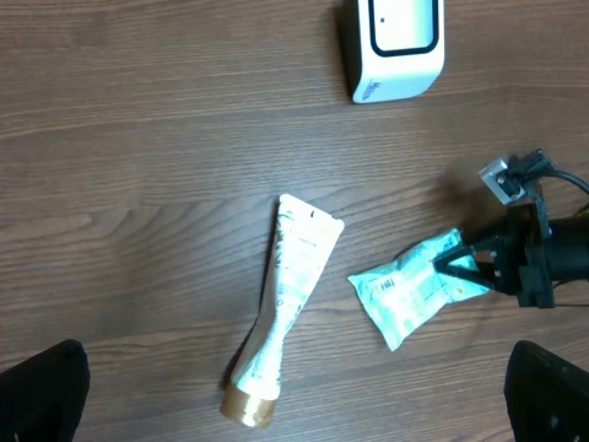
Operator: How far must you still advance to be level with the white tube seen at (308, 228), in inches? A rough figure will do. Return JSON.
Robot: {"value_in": 11}
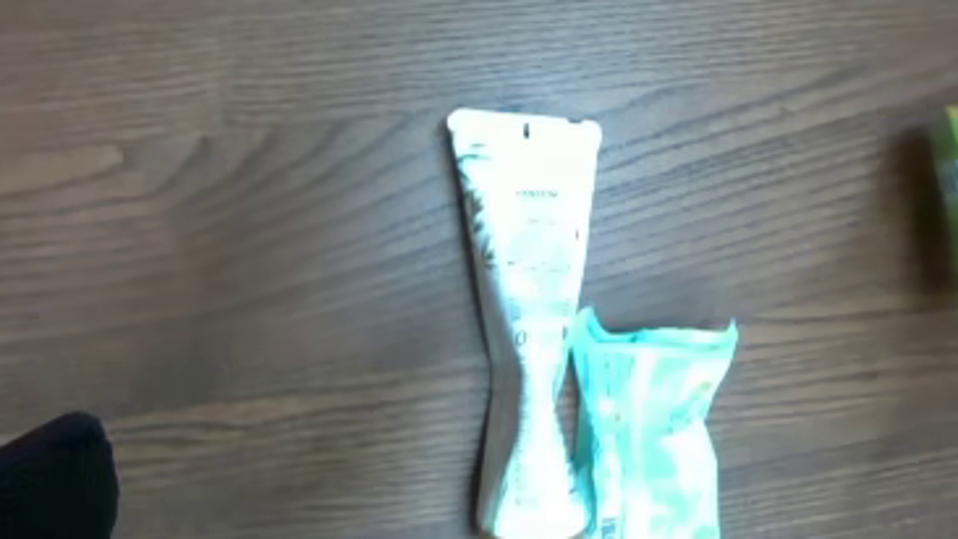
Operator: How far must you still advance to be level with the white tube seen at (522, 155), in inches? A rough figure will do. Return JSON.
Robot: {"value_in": 11}
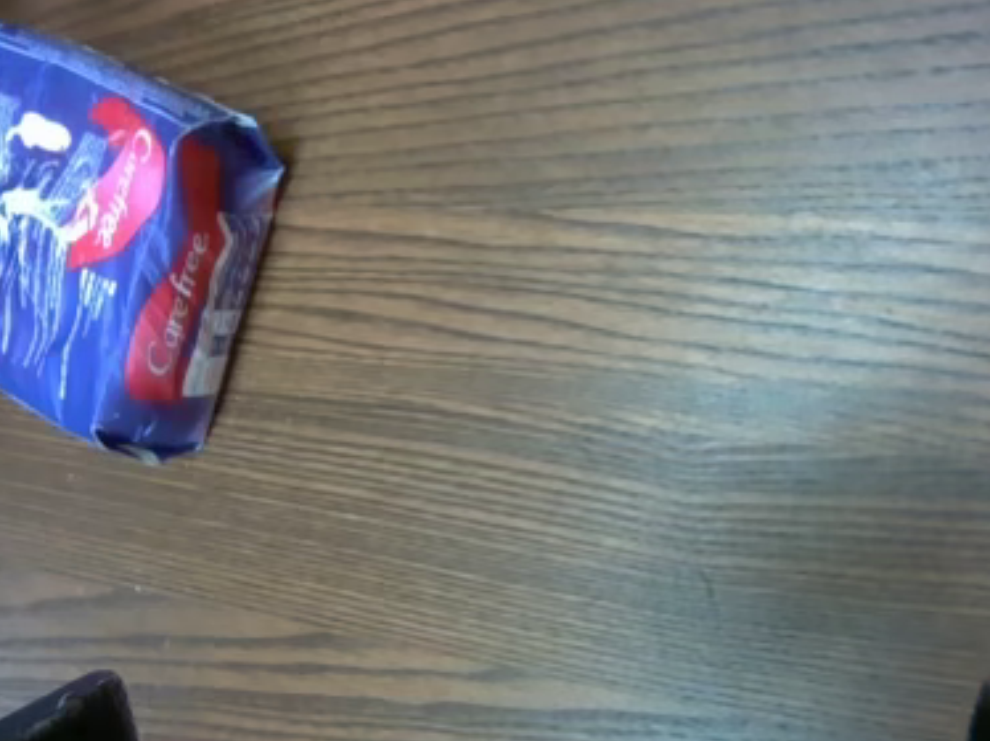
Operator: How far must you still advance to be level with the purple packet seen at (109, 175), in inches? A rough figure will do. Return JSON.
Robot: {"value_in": 9}
